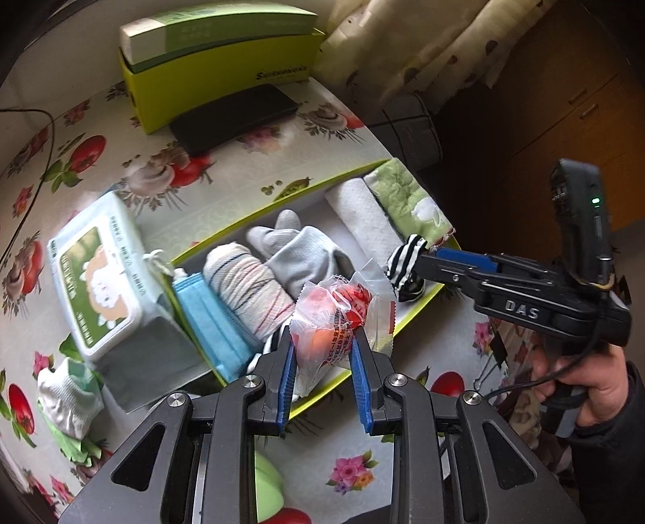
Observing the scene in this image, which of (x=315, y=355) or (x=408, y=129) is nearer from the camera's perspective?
(x=315, y=355)

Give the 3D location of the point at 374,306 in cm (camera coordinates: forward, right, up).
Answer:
(13.4, 3.0, -2.0)

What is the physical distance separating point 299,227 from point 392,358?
0.528ft

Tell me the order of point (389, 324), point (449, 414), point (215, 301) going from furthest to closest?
1. point (215, 301)
2. point (389, 324)
3. point (449, 414)

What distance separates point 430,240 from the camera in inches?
9.66

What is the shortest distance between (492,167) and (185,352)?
0.991 meters

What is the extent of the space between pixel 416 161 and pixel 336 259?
0.578 m

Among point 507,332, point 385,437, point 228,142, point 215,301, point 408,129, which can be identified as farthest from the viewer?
point 507,332

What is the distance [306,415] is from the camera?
0.201 metres

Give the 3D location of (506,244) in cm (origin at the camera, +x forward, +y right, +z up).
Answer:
(79.0, 74.7, 10.7)

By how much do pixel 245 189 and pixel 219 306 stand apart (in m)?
0.132

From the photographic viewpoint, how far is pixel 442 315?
274mm

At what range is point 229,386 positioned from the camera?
0.075 m

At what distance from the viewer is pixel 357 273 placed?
133 mm

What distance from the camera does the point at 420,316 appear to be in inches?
10.43

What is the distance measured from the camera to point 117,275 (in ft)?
0.414

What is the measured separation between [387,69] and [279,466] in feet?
1.956

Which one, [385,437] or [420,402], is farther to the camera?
[385,437]

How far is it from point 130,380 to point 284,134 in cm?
30.9

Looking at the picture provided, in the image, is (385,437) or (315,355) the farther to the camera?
(385,437)

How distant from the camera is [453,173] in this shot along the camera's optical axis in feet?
2.707

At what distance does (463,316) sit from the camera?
285 millimetres

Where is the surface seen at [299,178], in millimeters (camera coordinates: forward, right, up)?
(265, -24, 103)
